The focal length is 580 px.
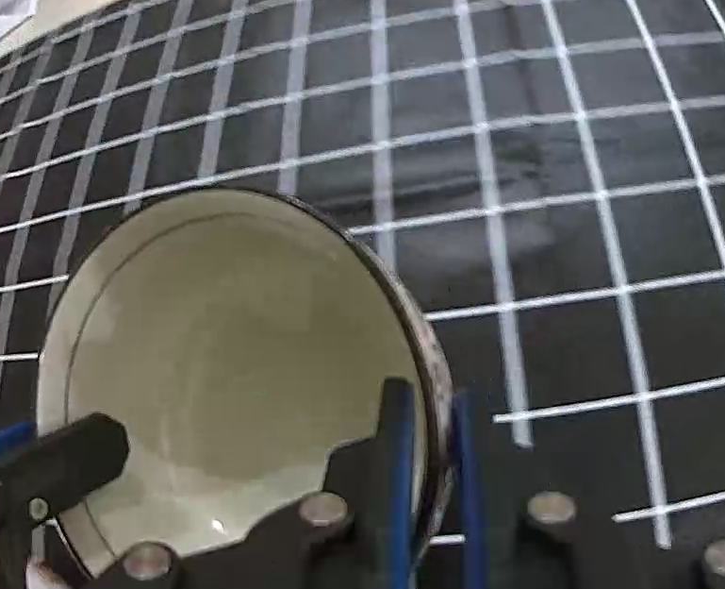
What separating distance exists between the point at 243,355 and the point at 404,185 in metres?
0.147

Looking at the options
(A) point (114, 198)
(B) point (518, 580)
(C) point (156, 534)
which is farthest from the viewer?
(A) point (114, 198)

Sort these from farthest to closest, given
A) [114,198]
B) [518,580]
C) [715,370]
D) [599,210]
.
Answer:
[114,198] → [599,210] → [715,370] → [518,580]

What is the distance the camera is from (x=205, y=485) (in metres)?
0.150

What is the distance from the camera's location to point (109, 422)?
0.449 ft

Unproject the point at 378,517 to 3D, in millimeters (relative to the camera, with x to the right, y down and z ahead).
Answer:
(2, 33, 82)

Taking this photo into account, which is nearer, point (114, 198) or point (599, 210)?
point (599, 210)

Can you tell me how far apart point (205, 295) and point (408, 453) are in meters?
0.078

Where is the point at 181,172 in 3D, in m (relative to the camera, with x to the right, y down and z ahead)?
(-0.106, -0.069, 0.319)

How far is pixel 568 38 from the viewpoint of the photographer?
11.04 inches

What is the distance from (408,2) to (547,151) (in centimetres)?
14.1

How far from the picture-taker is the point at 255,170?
304mm

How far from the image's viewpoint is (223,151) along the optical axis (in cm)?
31.5

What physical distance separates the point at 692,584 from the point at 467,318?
0.182m

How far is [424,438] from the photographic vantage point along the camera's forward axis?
0.360 feet

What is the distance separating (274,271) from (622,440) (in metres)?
0.151

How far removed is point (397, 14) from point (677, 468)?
290 mm

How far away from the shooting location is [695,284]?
21.7cm

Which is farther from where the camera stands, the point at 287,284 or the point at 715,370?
the point at 715,370

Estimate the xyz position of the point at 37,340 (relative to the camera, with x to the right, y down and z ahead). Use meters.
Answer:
(-0.196, 0.031, 0.307)

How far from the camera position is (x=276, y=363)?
15.6 cm

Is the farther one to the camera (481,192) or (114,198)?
(114,198)

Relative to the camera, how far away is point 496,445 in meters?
0.096
